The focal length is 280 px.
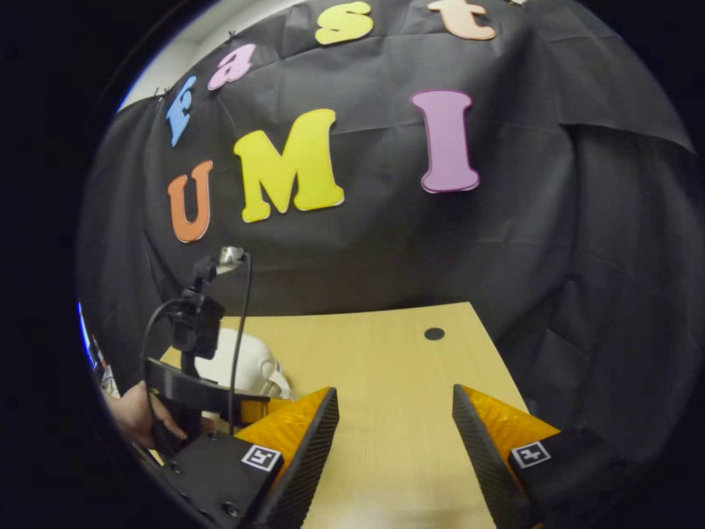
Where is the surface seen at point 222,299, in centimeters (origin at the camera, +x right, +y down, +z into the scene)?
(-51.7, 14.8, 93.1)

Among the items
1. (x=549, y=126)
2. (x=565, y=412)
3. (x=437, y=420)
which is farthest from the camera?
(x=565, y=412)

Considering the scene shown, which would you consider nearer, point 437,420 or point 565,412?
point 437,420

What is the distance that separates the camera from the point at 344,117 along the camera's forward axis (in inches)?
25.66

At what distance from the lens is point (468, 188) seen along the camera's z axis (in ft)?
2.10

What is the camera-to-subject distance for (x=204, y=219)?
0.86 metres

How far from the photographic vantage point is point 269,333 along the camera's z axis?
788mm

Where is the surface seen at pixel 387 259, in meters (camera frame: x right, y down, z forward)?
(0.101, -0.017, 0.753)

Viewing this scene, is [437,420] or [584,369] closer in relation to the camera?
[437,420]

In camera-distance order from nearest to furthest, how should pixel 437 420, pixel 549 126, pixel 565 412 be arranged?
pixel 437 420 < pixel 549 126 < pixel 565 412

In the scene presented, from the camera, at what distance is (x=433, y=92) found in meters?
0.56

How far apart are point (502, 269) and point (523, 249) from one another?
0.10 m

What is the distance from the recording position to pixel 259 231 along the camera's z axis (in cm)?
82.2

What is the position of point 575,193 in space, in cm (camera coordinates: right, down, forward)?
(71.7, -28.5, 60.2)

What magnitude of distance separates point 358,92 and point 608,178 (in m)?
0.82

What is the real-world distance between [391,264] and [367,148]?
385 millimetres

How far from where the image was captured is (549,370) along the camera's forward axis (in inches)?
30.66

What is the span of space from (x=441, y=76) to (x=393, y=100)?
0.593 feet

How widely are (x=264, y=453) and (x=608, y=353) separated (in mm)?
1002

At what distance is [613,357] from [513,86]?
107.3 centimetres

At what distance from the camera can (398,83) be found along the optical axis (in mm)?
587

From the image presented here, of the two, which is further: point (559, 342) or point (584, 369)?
point (559, 342)

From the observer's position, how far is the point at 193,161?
0.80 meters
